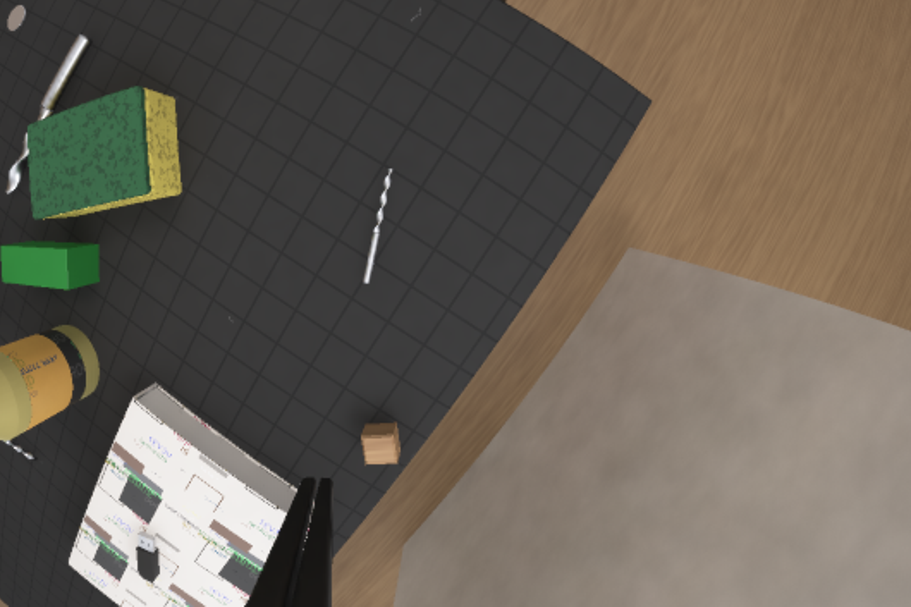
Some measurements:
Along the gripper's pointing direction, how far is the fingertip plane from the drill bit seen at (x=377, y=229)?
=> 15 centimetres.
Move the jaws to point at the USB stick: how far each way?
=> Left by 15 centimetres, down by 16 centimetres.
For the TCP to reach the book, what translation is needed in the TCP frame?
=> Left by 11 centimetres, down by 12 centimetres, forward by 12 centimetres.
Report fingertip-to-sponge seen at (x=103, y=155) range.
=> 21 centimetres.
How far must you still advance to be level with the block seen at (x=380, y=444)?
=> 12 centimetres.
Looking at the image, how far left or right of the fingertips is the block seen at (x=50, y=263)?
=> Left by 19 centimetres.
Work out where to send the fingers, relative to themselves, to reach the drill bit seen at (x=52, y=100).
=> Left by 21 centimetres, up by 14 centimetres, forward by 17 centimetres.
